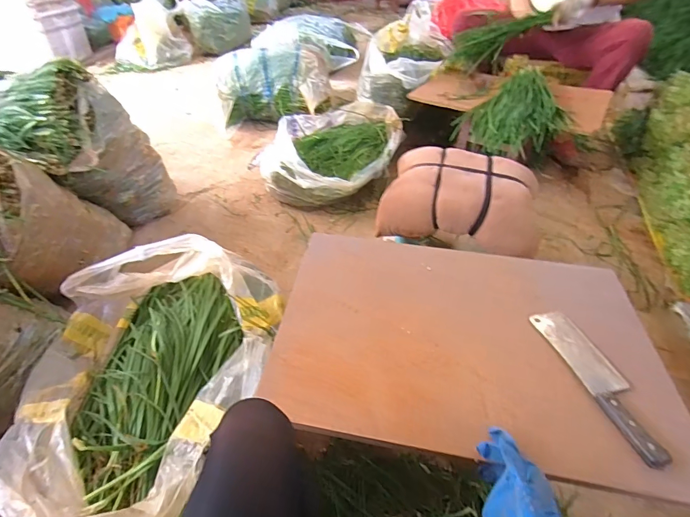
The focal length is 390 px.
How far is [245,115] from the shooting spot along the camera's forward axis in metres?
1.91

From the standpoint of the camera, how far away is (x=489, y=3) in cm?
205.2

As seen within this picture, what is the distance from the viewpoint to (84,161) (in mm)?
961

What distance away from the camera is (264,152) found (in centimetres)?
148.6

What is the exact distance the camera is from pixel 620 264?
1292 millimetres

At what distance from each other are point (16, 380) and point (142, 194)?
2.370ft

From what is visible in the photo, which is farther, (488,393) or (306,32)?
(306,32)

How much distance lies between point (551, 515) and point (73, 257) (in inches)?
40.63

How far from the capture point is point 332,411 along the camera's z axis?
1.805ft

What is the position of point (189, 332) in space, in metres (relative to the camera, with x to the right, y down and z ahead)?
(-0.282, 0.134, 0.691)

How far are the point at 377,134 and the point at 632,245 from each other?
3.121ft

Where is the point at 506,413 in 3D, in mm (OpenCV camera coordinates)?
(224, 217, 565)

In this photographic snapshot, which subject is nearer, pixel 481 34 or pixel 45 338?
pixel 45 338

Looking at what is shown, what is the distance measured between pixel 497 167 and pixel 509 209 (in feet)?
0.55

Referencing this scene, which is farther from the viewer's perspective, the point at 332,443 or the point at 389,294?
the point at 332,443

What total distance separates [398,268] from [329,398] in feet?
1.03

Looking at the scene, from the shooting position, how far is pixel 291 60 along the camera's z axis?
1.90 meters

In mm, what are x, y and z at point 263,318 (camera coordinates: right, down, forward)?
(-158, 116, 746)

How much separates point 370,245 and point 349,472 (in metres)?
0.44

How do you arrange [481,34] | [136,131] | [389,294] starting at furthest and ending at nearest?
[481,34], [136,131], [389,294]

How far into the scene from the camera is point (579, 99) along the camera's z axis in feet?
4.49

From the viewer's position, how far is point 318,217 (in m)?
1.42

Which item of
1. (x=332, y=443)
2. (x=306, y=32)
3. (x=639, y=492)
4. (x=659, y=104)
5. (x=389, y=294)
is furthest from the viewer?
(x=306, y=32)
